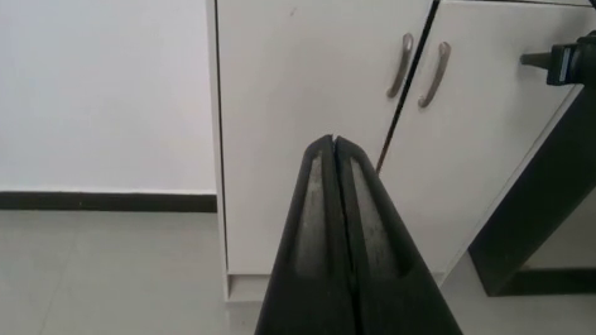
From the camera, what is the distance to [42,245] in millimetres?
1156

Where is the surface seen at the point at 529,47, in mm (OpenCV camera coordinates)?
(336, -174, 594)

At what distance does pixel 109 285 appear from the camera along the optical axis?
110.5 centimetres

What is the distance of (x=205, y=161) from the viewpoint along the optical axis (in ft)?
3.744

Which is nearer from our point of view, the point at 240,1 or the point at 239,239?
the point at 240,1

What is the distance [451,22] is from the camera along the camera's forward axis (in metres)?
0.553

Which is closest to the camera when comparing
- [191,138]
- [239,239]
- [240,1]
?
[240,1]

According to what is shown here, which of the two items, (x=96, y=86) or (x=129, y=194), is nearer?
(x=96, y=86)

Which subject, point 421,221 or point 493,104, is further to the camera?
point 421,221

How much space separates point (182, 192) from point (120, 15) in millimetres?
547

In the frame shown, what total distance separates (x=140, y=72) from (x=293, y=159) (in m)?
0.462

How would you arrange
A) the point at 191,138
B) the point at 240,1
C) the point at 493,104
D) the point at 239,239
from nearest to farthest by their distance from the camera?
the point at 240,1 < the point at 493,104 < the point at 239,239 < the point at 191,138

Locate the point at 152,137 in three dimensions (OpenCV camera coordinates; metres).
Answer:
(-0.377, -0.079, 1.070)

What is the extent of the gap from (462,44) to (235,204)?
1.526 feet

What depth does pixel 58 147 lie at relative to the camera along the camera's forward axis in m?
1.075

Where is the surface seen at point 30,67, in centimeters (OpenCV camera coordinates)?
(-58.9, -22.0, 90.8)

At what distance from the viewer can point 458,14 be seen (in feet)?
1.793

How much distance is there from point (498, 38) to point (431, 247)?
0.534 meters

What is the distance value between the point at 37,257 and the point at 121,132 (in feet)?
1.443

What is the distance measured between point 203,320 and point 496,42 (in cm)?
91.8

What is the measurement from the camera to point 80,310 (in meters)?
1.053

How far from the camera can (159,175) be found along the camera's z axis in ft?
3.848

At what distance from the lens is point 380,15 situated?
53.2 cm
